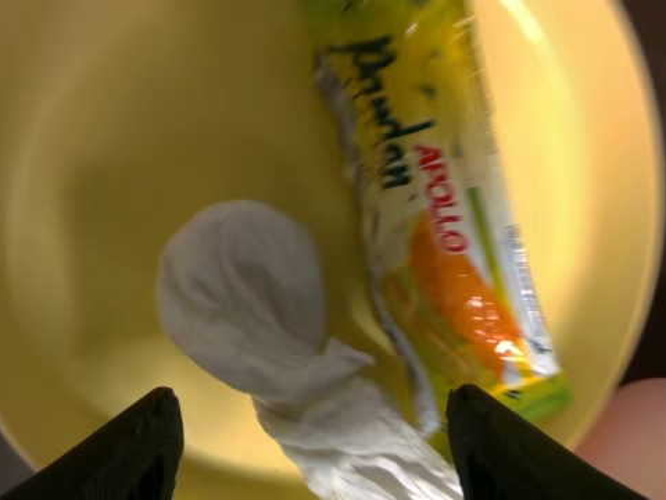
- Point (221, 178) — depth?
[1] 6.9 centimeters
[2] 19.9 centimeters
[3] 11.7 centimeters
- [3]
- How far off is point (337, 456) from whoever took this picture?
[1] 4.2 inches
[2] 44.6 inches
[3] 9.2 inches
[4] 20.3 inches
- [1]
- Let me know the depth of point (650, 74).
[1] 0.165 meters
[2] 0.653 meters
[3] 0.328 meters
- [1]
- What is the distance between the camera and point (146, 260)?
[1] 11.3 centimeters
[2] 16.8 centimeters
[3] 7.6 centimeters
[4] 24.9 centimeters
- [1]
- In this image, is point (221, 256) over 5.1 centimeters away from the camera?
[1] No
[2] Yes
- [2]
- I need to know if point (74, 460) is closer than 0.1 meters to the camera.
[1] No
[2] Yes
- [2]
